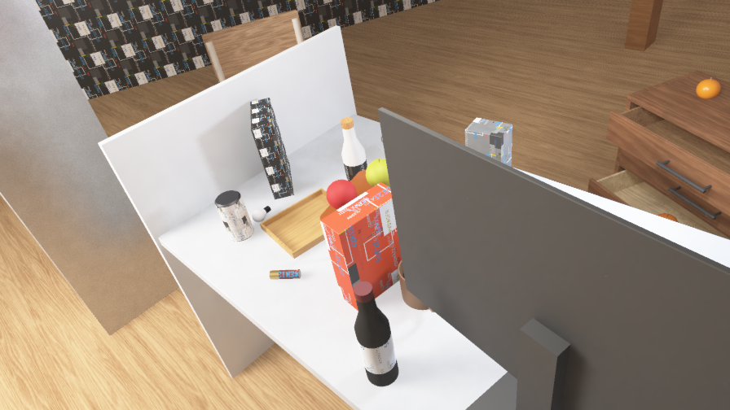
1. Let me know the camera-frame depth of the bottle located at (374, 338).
82.6 centimetres
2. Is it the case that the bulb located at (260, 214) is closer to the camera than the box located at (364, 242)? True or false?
False
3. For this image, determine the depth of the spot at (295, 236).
127.6 centimetres
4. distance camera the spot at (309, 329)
104.2 centimetres
